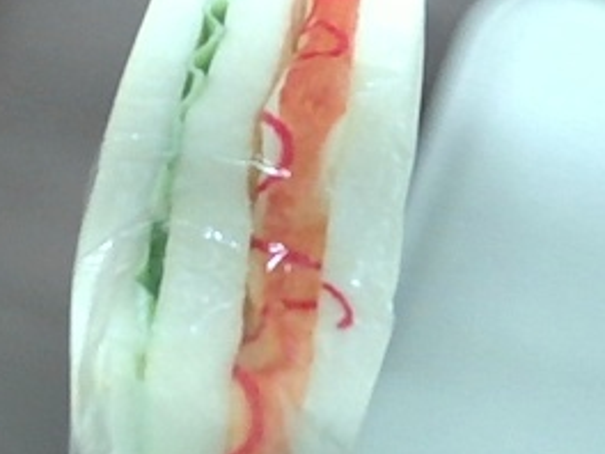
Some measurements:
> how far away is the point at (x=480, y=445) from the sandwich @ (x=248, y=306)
Approx. 237 millimeters
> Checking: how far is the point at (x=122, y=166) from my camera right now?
Approx. 130 millimeters
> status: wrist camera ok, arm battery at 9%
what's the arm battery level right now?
it's at 9%
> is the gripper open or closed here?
can't tell from this view
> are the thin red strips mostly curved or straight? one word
curved
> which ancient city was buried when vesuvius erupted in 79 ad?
pompeii was buried by that eruption, along with nearby herculaneum.
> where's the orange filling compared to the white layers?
the orange filling is between two of the white layers.
